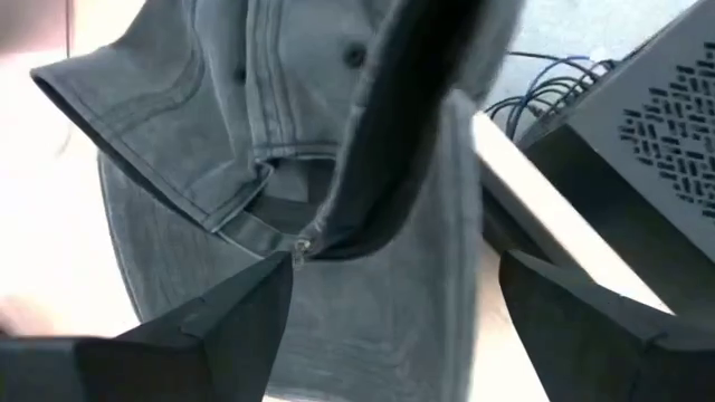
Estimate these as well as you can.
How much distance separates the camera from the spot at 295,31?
13.8 cm
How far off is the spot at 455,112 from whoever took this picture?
8.2 cm
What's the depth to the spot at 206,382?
5.9 cm
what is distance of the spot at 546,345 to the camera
8.2 cm
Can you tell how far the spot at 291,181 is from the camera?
17.3 cm
